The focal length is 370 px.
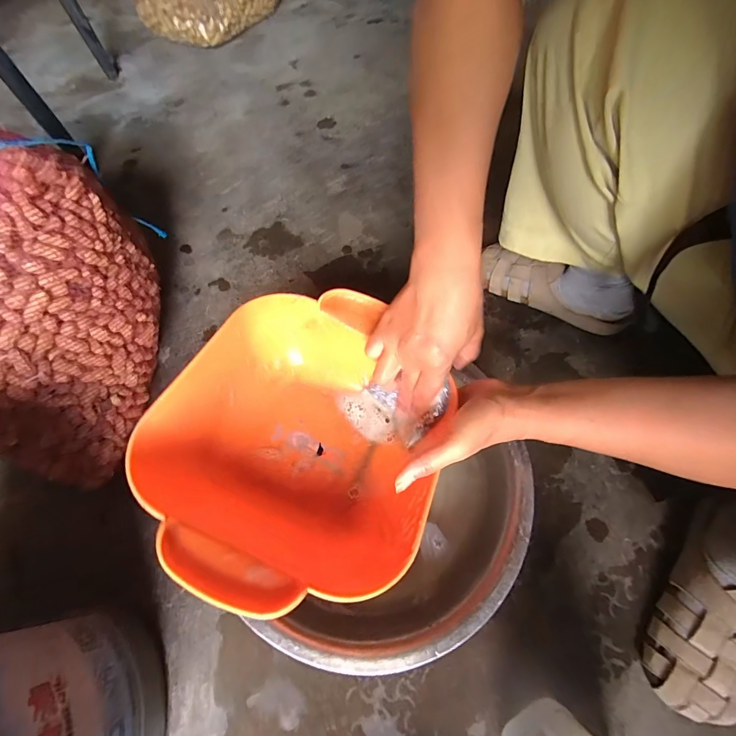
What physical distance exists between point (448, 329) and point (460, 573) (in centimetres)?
27.1

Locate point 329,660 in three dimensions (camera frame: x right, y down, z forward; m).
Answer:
(-0.034, 0.257, 0.327)

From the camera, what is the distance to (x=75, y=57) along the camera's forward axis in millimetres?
927

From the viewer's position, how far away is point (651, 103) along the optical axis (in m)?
0.24

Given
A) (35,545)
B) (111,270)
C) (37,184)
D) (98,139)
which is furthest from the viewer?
(98,139)

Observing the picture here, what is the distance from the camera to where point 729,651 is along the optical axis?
1.177 feet

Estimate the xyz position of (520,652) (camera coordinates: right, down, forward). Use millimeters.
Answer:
(170, 318, 414)

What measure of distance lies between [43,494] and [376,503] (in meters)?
0.49

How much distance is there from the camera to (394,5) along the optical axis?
1.02 m

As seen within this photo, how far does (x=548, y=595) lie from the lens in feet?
1.44

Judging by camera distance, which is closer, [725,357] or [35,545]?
[725,357]

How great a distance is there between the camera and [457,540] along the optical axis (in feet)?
1.37

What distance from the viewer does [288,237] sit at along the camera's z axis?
0.68 meters

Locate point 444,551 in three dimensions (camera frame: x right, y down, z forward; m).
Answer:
(0.085, 0.204, 0.413)

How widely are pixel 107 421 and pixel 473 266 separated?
17.88 inches

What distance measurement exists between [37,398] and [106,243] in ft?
0.62

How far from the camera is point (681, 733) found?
1.236 ft

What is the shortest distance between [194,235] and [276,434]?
0.50m

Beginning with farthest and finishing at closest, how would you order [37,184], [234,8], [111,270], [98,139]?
[234,8]
[98,139]
[111,270]
[37,184]

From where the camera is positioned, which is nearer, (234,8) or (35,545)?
(35,545)

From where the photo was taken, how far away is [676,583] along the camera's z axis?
40.6 cm

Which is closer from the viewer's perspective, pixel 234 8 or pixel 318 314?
pixel 318 314

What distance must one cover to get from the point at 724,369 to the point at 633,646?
1.033 ft
